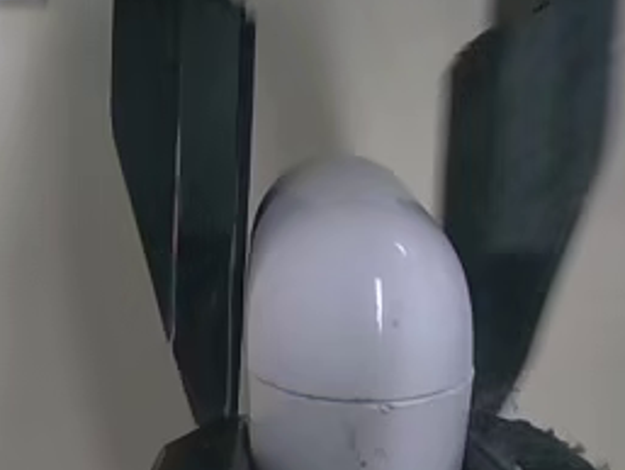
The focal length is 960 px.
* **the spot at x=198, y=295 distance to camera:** 9.7 centimetres
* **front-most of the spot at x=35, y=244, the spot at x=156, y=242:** the spot at x=156, y=242
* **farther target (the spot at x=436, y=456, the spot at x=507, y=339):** the spot at x=507, y=339
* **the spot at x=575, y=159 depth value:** 10.6 centimetres
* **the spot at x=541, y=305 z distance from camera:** 10.3 centimetres
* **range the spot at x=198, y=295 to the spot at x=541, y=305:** 3.7 centimetres
